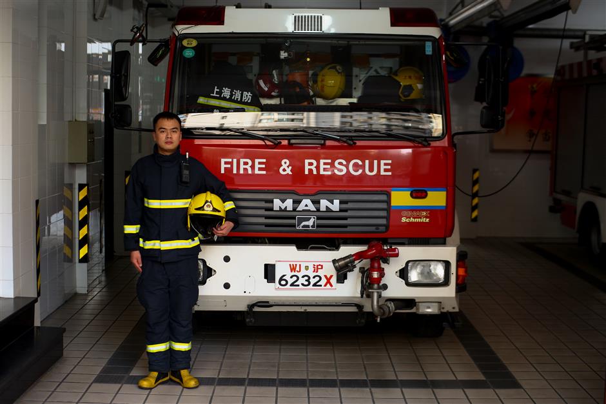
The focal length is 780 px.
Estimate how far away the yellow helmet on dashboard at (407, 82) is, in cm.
582.8
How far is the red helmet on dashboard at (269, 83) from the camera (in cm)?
581.6
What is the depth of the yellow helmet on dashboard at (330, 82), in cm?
581.2
